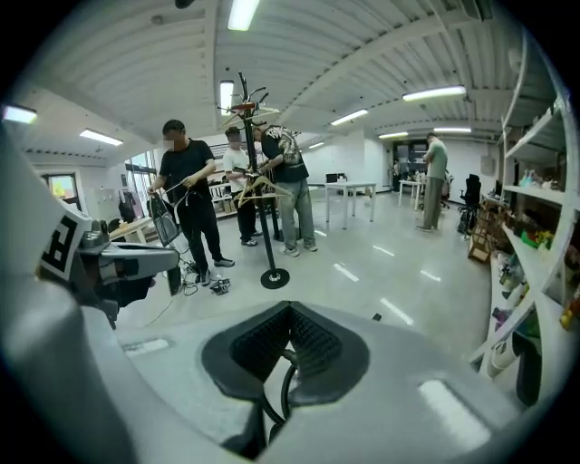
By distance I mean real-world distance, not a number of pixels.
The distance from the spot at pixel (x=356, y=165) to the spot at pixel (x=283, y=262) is 5.41 m.
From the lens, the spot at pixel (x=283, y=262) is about 1.58 m away.
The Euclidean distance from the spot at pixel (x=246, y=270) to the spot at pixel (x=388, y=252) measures 1.73 m.
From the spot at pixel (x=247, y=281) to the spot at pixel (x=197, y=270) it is 0.70 m.
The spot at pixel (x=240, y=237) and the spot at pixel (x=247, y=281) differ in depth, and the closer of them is the spot at pixel (x=247, y=281).
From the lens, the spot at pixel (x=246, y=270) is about 1.49 m away.
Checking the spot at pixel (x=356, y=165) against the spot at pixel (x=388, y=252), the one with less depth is the spot at pixel (x=388, y=252).
